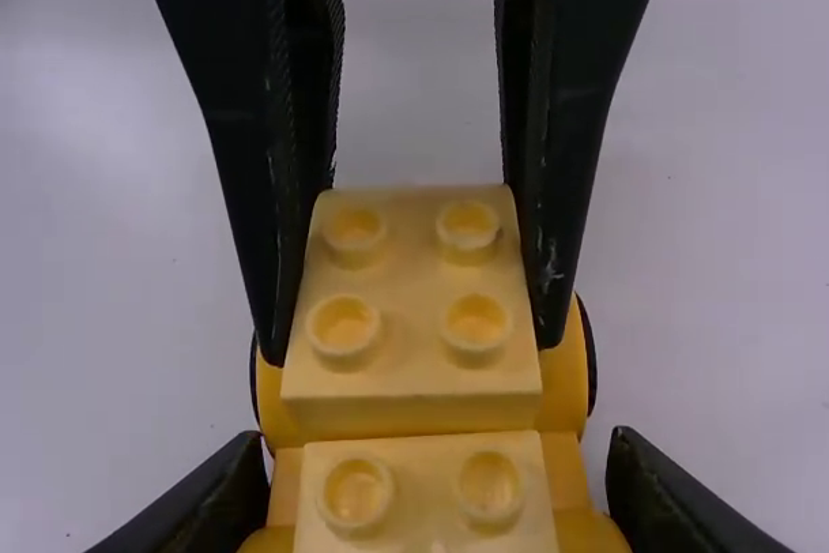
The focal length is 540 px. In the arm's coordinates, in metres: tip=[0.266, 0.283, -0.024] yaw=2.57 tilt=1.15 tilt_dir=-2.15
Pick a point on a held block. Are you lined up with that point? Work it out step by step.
Held block: pixel (407, 341)
Where the gripper would land, going straight down: (439, 461)
Error right in the picture ≈ -0.004 m
Error up in the picture ≈ 0.003 m
Picture right, in the arm's axes = (cos(yaw), sin(yaw)) = (cos(2.57), sin(2.57)) = (-0.841, 0.541)
Picture up, in the arm's axes = (-sin(yaw), cos(yaw)) = (-0.541, -0.841)
Move = error right × picture right + error up × picture up = -0.004 × (-0.841, 0.541) + 0.003 × (-0.541, -0.841) = (0.002, -0.005) m
New position = tip + move = (0.266, 0.283) + (0.002, -0.005) = (0.268, 0.278) m
Length of the move = √(0.002² + (-0.005)²) = 0.005 m
Lined up (within 0.02 m)? 0.005 < 0.02, so yes
